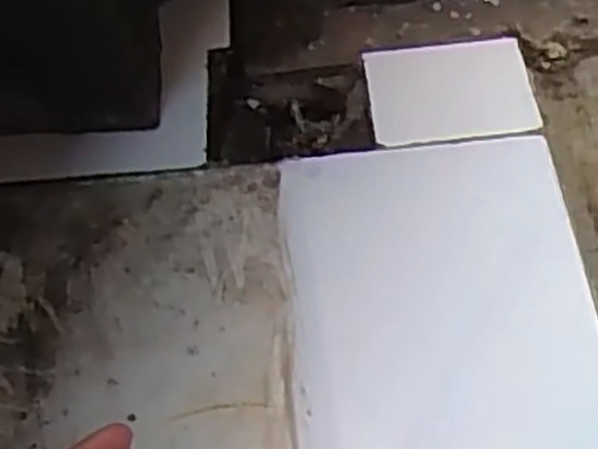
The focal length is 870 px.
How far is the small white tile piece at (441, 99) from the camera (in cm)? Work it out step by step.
Edges: (369, 102), (531, 84)
True span ≈ 11.9 cm
Apparent span = √((531 − 369)² + (102 − 84)²) = 163 px
Distance from the camera = focal length × true span / apparent span = 870 × 11.9 / 163 = 63.5 cm
